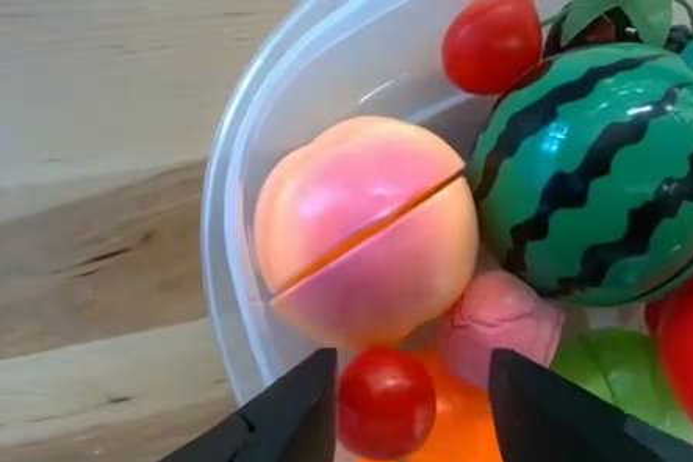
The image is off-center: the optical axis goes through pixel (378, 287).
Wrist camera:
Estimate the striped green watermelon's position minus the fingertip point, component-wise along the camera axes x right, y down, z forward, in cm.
(3.5, -4.2, -1.3)

